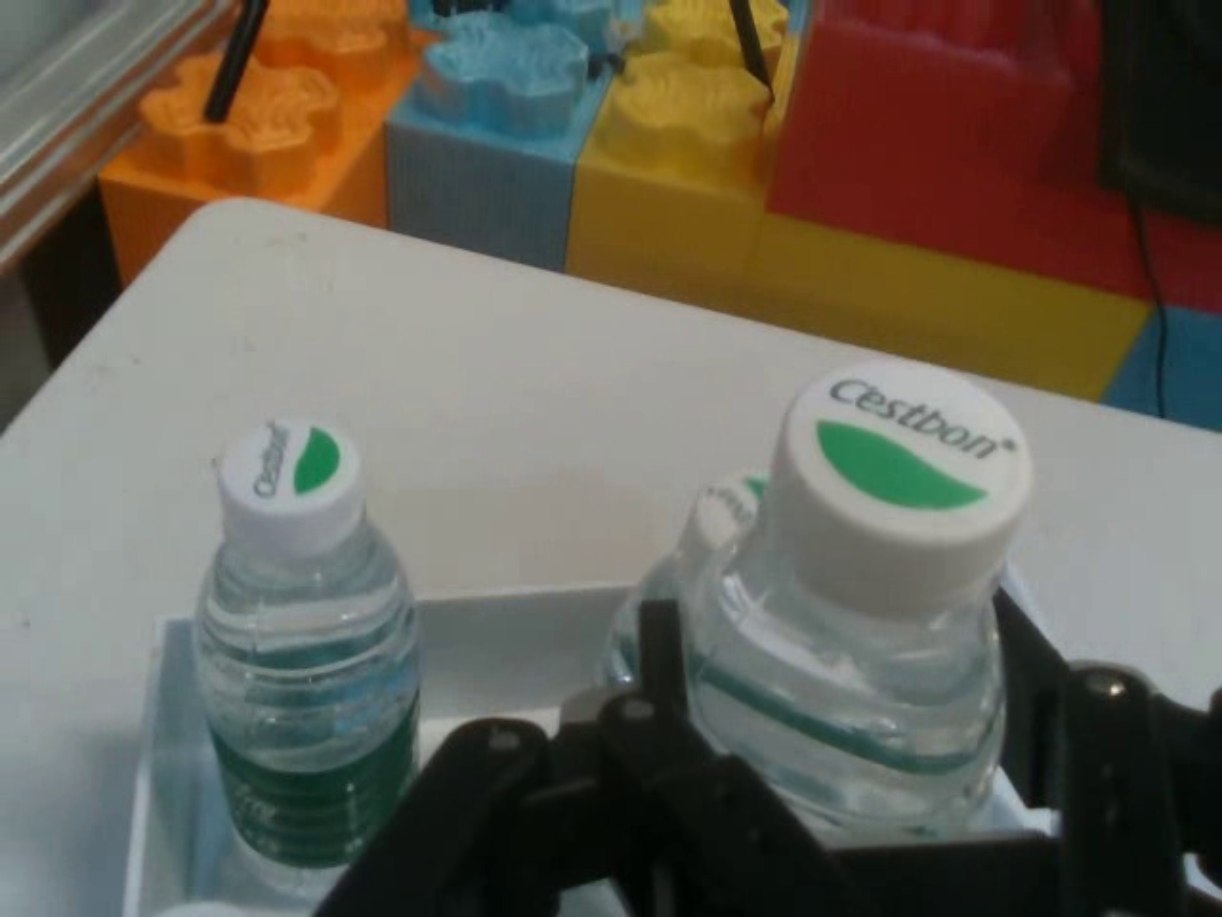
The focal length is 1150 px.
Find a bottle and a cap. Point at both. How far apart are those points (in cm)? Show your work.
Bottle: pixel (308, 635), depth ≈ 28.7 cm
Cap: pixel (291, 476), depth ≈ 26.6 cm
Gap across the image ≈ 4.0 cm
Depth gap = 28.7 - 26.6 = 2.1 cm
Distance = √(gap across the image² + depth gap²) = √(4.0² + 2.1²) = 4.5 cm
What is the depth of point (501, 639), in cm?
40.4
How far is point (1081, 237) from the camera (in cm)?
83.4
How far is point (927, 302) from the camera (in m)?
0.90
